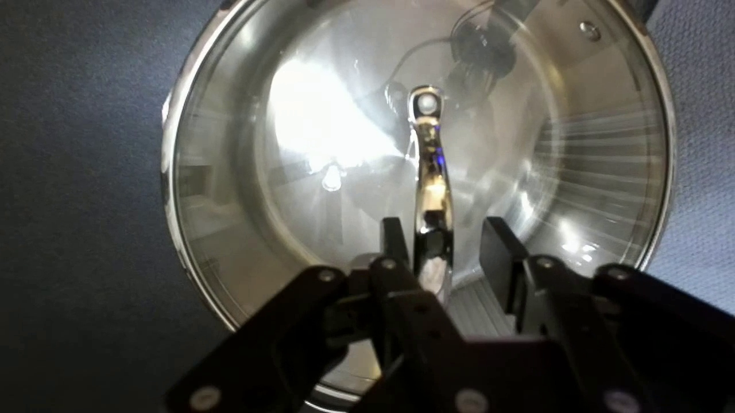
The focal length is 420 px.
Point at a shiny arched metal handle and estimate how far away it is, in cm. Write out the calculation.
Position in the image: (432, 219)
Endpoints: (416, 194), (450, 193)
Span in pixels = √((450 − 416)² + (194 − 193)²) = 34 px
Real span ≈ 1.2 cm
Distance = focal length × real span / span in pixels = 420 × 1.2 / 34 = 14.8 cm
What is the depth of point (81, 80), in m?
0.30
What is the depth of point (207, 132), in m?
0.24
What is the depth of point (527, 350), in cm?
9.4
